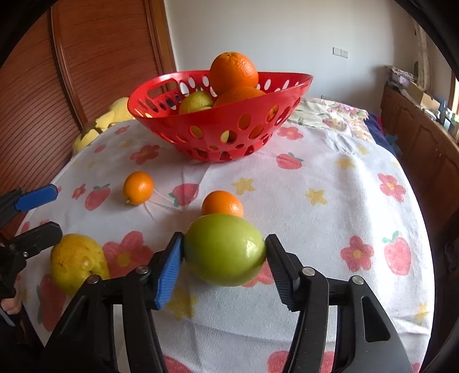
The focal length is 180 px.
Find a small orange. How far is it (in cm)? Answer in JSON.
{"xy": [222, 204], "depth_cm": 14.0}
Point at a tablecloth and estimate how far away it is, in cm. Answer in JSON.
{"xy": [330, 229], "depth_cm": 13.9}
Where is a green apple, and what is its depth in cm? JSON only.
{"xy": [224, 249], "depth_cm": 9.4}
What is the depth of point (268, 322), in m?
0.10
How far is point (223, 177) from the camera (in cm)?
20.2
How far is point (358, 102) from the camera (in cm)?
136.5
